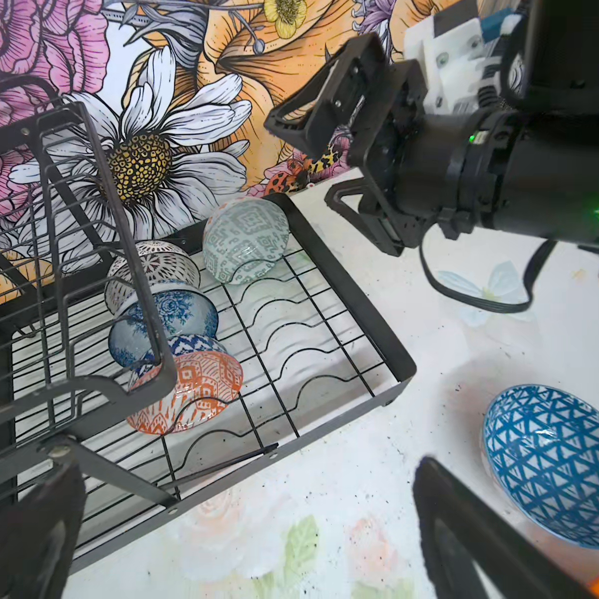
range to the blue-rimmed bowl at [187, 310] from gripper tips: 32.6 centimetres
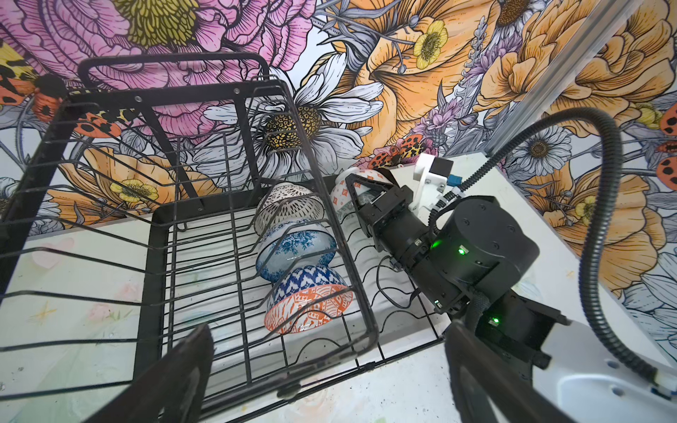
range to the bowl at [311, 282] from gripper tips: 18.7 centimetres
